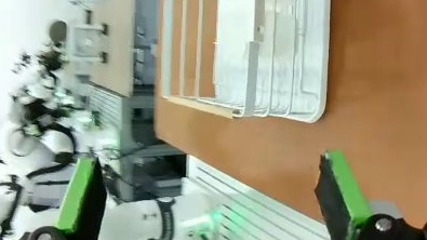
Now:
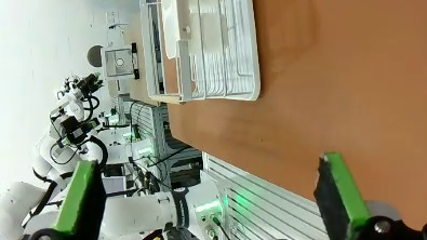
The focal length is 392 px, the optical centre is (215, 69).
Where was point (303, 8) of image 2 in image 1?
[409, 30]
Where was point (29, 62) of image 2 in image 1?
out of view
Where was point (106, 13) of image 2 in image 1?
out of view
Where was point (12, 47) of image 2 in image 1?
out of view
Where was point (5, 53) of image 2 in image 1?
out of view
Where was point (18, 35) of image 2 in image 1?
out of view
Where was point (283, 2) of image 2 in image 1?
[377, 18]
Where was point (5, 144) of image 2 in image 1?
out of view
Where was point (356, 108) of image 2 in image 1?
out of view
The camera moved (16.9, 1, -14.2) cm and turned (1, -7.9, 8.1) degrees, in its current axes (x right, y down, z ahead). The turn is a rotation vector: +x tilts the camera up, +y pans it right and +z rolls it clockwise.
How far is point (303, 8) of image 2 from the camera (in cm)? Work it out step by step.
Match in image 1: (409, 30)
Lens distortion: too large to triangulate
Depth ≈ 56.1 cm
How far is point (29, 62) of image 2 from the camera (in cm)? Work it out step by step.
Match in image 1: out of view, so can't triangulate
Depth ≈ 448.9 cm
